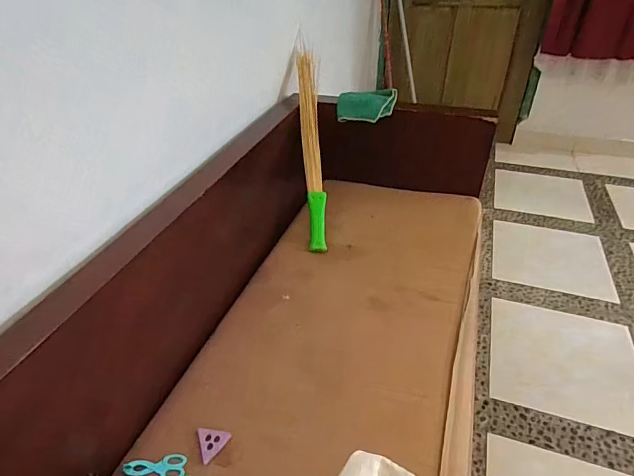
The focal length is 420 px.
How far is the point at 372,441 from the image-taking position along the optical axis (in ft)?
2.150

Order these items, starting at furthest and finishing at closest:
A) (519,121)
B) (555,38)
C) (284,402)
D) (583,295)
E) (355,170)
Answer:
(519,121)
(555,38)
(583,295)
(355,170)
(284,402)

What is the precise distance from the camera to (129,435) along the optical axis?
2.135ft

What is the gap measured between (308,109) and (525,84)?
170.5 centimetres

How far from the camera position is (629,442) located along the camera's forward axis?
3.363ft

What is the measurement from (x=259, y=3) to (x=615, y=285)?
1.493 m

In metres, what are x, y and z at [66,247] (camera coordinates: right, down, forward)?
(-0.366, 0.014, 0.608)

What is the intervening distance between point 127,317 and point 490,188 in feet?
6.137

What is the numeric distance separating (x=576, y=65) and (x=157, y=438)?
8.180ft

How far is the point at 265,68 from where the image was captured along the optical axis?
3.744ft

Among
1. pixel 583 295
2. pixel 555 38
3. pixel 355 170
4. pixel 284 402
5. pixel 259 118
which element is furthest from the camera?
pixel 555 38

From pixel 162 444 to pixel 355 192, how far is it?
846 mm

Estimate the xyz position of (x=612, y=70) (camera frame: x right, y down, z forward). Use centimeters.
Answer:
(150.3, -85.0, 211.7)

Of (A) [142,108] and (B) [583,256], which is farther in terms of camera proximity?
(B) [583,256]

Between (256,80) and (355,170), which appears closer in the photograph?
(256,80)

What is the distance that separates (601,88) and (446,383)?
2.181 m

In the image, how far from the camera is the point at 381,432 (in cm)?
66.6

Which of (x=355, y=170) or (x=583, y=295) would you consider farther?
(x=583, y=295)

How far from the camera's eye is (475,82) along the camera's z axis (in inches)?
94.39

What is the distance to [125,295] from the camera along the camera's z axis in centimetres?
64.1

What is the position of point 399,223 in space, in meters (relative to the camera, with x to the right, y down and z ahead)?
(0.228, -0.040, 1.143)

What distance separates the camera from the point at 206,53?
875 millimetres

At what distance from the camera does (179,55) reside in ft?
2.569
